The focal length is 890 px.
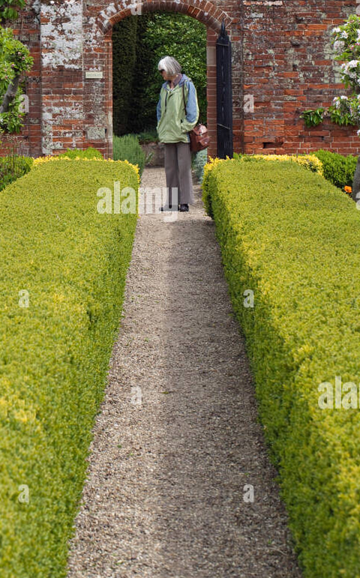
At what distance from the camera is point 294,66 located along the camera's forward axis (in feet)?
45.0

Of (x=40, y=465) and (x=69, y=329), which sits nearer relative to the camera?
(x=40, y=465)

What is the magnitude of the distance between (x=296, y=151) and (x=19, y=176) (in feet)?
14.8

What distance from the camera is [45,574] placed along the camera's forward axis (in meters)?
3.29

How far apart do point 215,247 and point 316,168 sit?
9.14 feet

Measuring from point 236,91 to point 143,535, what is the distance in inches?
406

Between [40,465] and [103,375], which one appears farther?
[103,375]

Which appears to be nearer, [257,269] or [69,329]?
[69,329]

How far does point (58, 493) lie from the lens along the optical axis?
3605mm

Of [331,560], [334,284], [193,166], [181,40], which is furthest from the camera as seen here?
[181,40]

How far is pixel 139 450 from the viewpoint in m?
5.32

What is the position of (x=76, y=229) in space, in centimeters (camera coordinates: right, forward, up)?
(-78, 669, 45)

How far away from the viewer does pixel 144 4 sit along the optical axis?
1342 centimetres

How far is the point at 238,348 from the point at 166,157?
18.1ft

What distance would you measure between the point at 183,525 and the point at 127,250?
4.23 m

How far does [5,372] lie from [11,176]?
8500 mm

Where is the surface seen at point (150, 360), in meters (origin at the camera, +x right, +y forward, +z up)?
(-0.22, 6.70, -0.53)

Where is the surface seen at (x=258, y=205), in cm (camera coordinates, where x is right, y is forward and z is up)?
(69, 792, 74)

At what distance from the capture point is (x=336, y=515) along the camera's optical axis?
121 inches

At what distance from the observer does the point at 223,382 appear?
6289 mm

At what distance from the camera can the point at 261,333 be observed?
509 cm

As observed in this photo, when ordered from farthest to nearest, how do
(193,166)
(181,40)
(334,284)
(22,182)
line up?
1. (181,40)
2. (193,166)
3. (22,182)
4. (334,284)

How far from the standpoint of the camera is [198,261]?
947 centimetres
